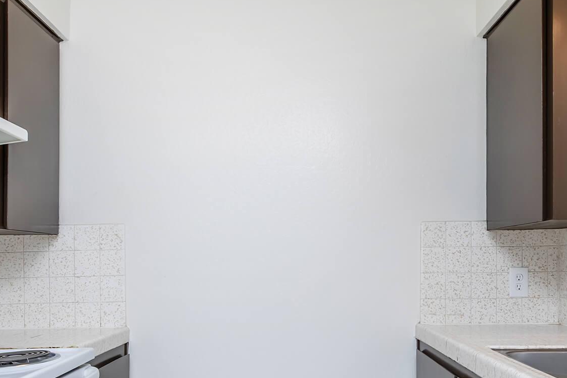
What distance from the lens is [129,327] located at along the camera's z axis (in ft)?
6.92

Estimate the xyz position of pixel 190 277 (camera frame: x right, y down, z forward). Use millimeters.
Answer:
(-387, 375, 2132)

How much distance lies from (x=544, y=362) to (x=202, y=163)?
147 centimetres

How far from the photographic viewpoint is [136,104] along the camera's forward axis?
2.25 metres

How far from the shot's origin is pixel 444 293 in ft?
6.90

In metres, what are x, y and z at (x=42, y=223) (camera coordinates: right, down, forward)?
(-0.93, 0.15, 2.03)

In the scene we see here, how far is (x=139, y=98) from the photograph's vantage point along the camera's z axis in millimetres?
2253

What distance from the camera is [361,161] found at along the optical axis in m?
2.19

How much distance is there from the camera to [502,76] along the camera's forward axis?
206 cm

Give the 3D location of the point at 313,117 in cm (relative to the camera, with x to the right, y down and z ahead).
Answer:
(13, -28, 222)

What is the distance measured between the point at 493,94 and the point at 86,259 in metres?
1.80

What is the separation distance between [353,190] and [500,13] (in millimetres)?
853

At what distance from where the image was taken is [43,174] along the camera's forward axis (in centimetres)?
206

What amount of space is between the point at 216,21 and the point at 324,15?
17.6 inches

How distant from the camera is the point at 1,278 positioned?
7.11 feet

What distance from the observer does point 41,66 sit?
2101 mm

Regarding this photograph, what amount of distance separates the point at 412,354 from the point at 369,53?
4.15 feet

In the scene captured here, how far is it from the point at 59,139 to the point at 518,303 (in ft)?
6.69
